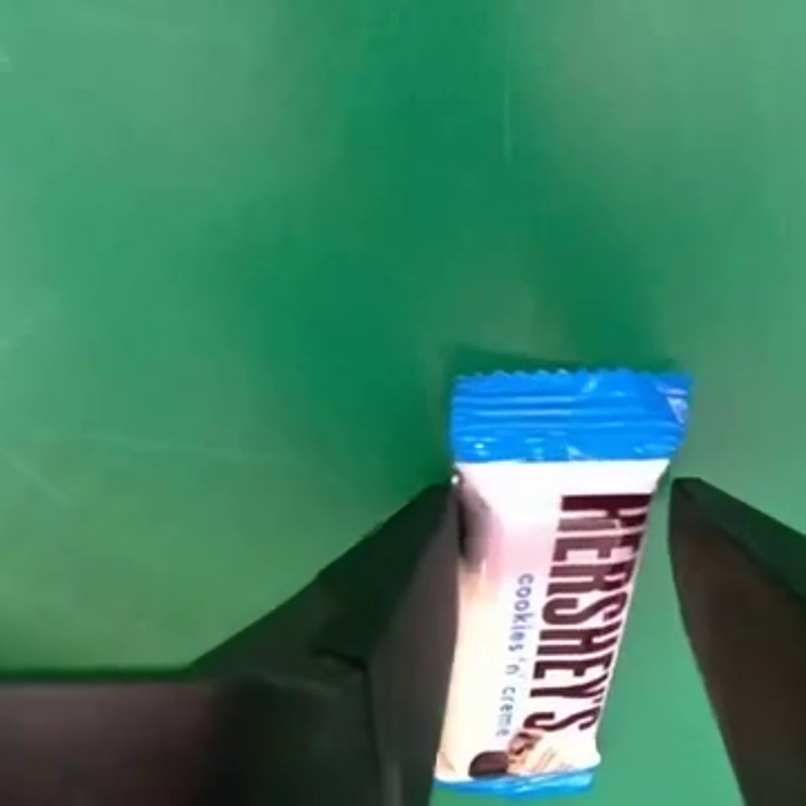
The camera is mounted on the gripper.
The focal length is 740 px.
Operator: Distance from the end of the fingers to the blue-and-white candy @ [563, 587], please. Use cm.
Robot: 0.9 cm
